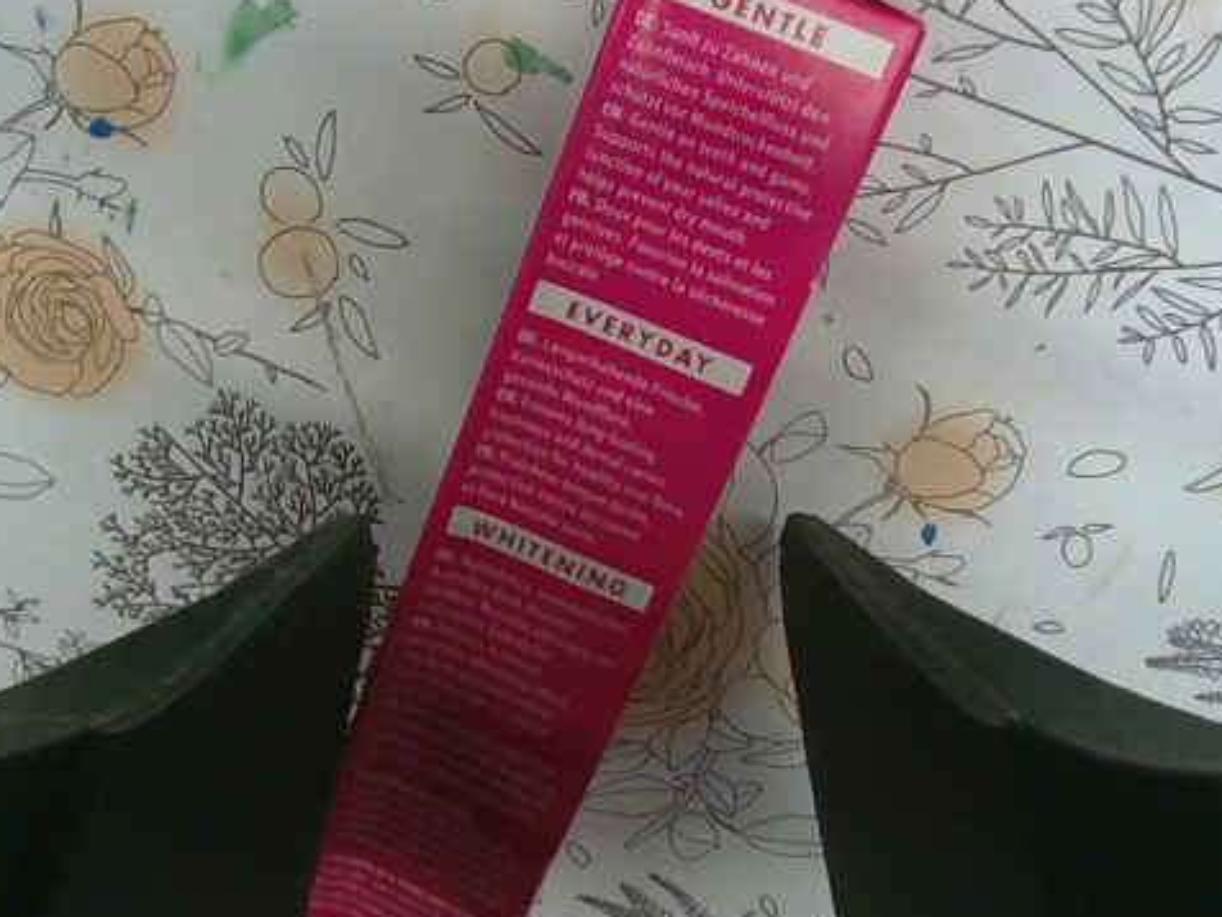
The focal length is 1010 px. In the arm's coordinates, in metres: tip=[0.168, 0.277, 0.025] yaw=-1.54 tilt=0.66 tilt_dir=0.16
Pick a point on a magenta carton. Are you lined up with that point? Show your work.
Magenta carton: at (750, 73)
Where the gripper would land, going straight down: (574, 541)
Offset right in the picture ≈ 0.022 m
Offset up in the picture ≈ 0.062 m
Picture right, in the arm's axes = (cos(yaw), sin(yaw)) = (cos(-1.54), sin(-1.54)) = (0.031, -1.000)
Picture up, in the arm's axes = (-sin(yaw), cos(yaw)) = (1.000, 0.031)
Move = offset right × picture right + offset up × picture up = 0.022 × (0.031, -1.000) + 0.062 × (1.000, 0.031) = (0.063, -0.020) m
New position = tip + move = (0.168, 0.277) + (0.063, -0.020) = (0.231, 0.257) m
Distance to move = √(0.063² + (-0.020)²) = 0.066 m
Lined up (within 0.02 m)? 0.066 ≥ 0.02, so no
